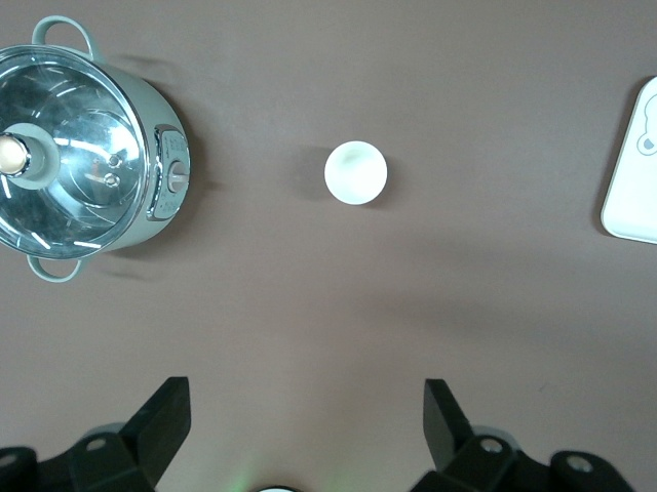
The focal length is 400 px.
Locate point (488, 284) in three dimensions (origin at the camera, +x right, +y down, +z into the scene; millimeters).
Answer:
(233, 51, 591)

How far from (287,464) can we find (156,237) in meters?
0.43

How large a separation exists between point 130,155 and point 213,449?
488 mm

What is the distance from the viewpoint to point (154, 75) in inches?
22.07

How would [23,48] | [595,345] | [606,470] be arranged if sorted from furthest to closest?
1. [595,345]
2. [23,48]
3. [606,470]

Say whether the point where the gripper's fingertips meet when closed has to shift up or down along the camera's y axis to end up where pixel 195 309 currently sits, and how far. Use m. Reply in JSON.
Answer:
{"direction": "down", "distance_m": 0.030}

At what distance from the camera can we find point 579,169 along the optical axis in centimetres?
55.5

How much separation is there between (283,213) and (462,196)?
0.26 metres

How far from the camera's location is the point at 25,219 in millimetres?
480

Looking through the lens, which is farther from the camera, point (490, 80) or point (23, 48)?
point (490, 80)

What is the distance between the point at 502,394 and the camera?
62.2 cm

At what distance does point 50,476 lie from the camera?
102 mm

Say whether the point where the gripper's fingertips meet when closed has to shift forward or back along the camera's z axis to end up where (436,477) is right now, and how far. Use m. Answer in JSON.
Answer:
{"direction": "back", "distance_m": 0.076}

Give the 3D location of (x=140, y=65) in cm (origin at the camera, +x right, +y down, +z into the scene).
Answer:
(-27.2, -26.3, 55.9)

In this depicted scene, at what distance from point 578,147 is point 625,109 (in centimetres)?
7.6

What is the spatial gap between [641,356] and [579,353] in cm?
9.1

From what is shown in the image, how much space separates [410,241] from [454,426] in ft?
1.58

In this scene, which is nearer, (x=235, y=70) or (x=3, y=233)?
(x=3, y=233)

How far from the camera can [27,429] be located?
676 millimetres

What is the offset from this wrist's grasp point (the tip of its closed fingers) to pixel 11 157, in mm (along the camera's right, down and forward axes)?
(-315, -157, 236)

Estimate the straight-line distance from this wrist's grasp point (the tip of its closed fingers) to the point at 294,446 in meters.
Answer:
0.56

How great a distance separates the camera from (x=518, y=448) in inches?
25.07

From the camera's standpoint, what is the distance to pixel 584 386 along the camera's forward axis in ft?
2.01

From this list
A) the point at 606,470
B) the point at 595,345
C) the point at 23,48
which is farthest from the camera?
the point at 595,345

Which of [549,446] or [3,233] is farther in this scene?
[549,446]

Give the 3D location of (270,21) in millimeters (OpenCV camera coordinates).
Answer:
(-84, -314, 539)

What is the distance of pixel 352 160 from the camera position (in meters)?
0.50
